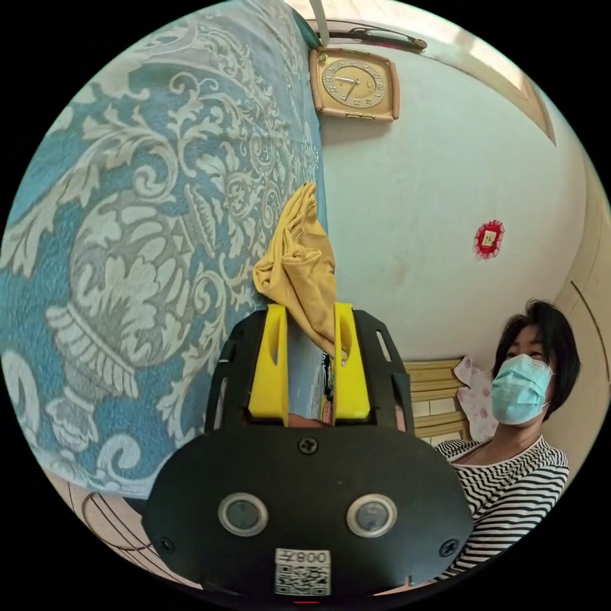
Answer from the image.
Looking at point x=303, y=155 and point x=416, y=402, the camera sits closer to point x=303, y=155.
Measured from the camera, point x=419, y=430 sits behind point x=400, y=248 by 1.4 ft.
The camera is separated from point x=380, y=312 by 5.4 ft.
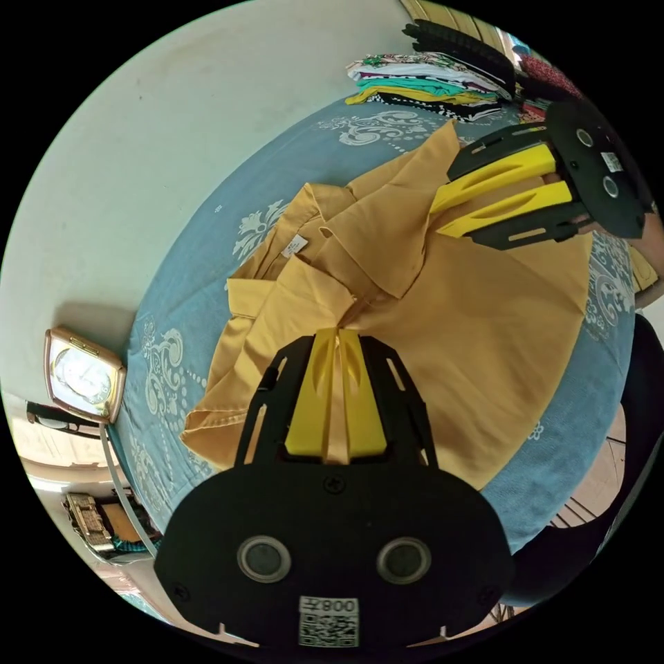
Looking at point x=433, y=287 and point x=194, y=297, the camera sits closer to point x=433, y=287.
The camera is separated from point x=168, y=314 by 1.4 ft.
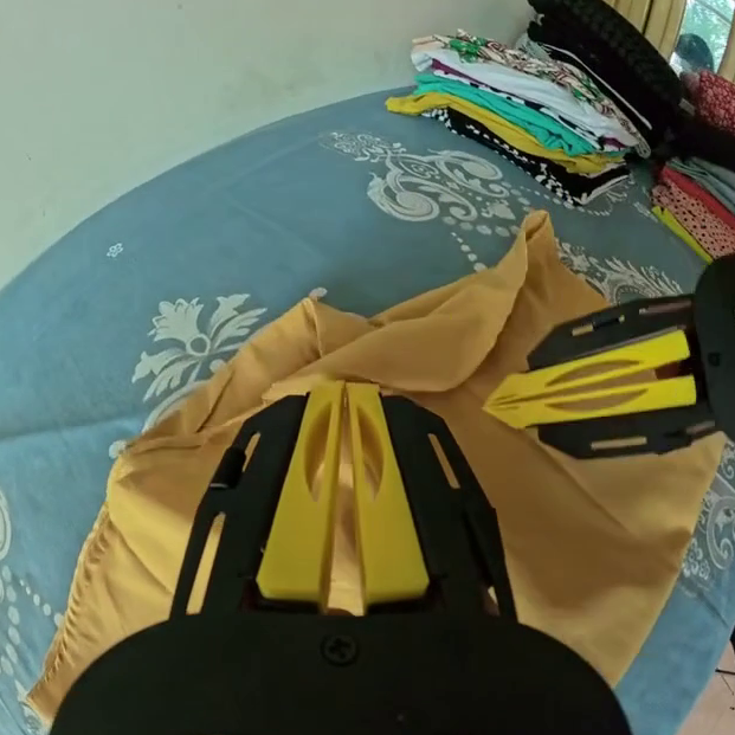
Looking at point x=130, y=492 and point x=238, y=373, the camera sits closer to point x=130, y=492.
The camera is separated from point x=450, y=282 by 1.3 ft.
